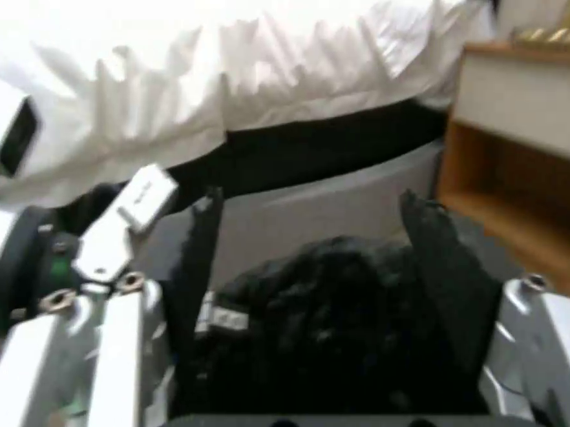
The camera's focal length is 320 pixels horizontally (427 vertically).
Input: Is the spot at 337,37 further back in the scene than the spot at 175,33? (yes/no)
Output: Yes.
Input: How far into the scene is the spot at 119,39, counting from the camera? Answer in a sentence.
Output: It's 51.9 centimeters away.
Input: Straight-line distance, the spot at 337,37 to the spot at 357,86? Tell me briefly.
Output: Straight line: 11.8 centimeters.
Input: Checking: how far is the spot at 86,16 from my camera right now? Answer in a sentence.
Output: The spot at 86,16 sits about 50.1 centimeters away.
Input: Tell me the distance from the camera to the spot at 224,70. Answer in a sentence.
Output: That's 60.4 centimeters.
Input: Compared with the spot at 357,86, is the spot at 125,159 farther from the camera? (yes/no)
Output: No.
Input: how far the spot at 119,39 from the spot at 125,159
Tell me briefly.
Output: Close to 15.8 centimeters.
